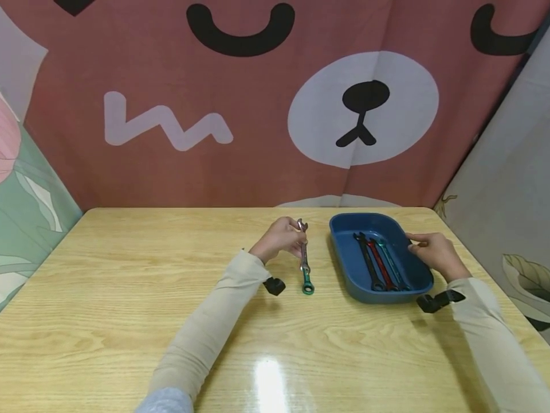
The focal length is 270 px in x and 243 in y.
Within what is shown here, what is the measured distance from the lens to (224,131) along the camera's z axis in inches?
23.90

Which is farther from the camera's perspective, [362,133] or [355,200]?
[355,200]

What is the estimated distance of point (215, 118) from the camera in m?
0.59

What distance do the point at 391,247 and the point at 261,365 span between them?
0.41 meters

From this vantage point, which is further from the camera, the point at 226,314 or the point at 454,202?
the point at 454,202

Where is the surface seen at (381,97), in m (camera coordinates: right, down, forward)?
(0.230, -0.260, 0.593)

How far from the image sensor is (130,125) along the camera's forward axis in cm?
60.0

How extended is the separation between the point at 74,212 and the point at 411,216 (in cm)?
93.3

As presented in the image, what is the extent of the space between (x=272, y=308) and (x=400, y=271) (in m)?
0.30

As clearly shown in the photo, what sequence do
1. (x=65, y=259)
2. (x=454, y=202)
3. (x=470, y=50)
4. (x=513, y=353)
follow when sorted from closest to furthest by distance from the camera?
(x=513, y=353) < (x=470, y=50) < (x=65, y=259) < (x=454, y=202)

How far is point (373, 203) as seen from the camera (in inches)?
32.24

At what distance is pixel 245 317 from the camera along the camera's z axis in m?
0.51

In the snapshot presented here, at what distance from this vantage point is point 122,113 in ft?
1.91

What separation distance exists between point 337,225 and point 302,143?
0.754 ft

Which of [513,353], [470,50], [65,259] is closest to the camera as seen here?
[513,353]

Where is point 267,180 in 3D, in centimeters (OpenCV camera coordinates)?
(-2.1, -7.6, 71.5)

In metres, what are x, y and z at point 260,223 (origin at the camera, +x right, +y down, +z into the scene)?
(-0.038, 0.052, 0.720)

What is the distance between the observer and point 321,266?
621mm

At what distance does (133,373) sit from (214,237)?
1.099 ft

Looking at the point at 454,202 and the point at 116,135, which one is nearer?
the point at 116,135

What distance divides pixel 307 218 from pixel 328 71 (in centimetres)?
39.3

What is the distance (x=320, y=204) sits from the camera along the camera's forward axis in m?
0.79

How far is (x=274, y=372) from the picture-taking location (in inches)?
16.92
